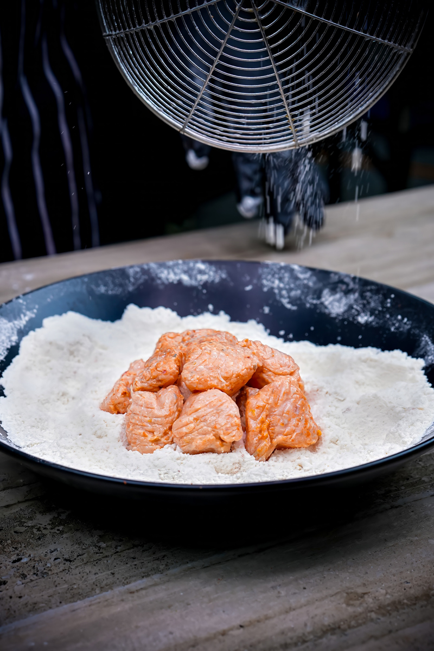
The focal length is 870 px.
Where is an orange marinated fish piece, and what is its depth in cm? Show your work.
Position in the image: (278, 419)
Edges: (257, 460), (297, 382)
Apparent size = √((297 − 257)² + (460 − 382)²) = 88 px
Physical size ≈ 5.0 cm
Depth = focal length × physical size / apparent size = 870 × 5.0 / 88 = 49.4 cm
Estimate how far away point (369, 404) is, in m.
0.524
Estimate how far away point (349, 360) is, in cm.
58.0
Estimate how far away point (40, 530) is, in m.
0.458
